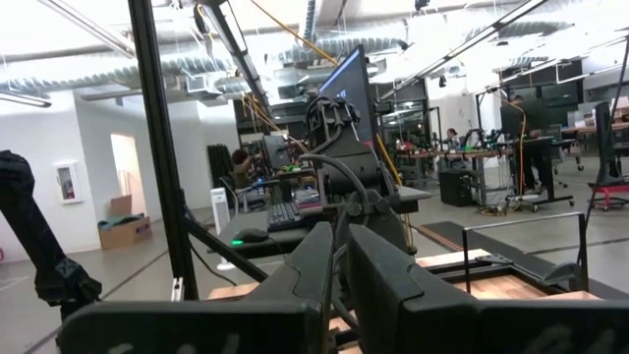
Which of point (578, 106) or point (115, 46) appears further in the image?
point (578, 106)

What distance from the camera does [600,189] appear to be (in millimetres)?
3194

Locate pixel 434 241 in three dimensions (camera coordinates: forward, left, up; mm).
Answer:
(2990, -1153, -593)

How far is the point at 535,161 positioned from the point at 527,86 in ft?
5.618

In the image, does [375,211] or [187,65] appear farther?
[187,65]

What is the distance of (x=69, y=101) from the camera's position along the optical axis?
4.359 meters

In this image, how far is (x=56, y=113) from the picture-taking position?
14.203 feet

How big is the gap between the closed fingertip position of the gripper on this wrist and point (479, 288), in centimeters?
68.4

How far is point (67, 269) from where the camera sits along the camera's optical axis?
673mm

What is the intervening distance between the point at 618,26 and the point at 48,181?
782.6 cm

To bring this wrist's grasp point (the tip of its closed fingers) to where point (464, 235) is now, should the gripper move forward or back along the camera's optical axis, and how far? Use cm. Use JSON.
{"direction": "forward", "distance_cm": 39.8}

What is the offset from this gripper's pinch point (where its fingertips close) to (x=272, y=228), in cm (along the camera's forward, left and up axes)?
(99.5, 14.8, -15.5)

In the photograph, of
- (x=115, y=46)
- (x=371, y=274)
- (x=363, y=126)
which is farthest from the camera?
(x=115, y=46)

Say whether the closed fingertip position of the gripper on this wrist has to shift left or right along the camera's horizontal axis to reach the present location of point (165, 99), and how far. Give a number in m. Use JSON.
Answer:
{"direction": "left", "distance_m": 0.311}

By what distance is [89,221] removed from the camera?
4.409m

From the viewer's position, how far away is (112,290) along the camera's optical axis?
3.024 meters

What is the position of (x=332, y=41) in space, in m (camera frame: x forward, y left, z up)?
(3.893, -0.248, 1.675)

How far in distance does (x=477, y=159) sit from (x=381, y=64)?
1.959m

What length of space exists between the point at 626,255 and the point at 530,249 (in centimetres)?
55.7

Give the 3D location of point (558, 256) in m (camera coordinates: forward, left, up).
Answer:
(2.344, -1.834, -0.578)

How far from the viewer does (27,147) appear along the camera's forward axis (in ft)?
13.973

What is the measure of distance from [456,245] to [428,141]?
2.440 metres

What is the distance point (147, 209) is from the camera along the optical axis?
16.943 feet

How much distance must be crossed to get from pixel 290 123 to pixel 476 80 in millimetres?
2838

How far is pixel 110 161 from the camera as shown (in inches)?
186.57

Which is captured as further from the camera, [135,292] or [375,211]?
[135,292]

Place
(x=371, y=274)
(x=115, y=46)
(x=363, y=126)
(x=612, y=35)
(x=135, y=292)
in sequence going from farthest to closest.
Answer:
1. (x=612, y=35)
2. (x=115, y=46)
3. (x=135, y=292)
4. (x=363, y=126)
5. (x=371, y=274)
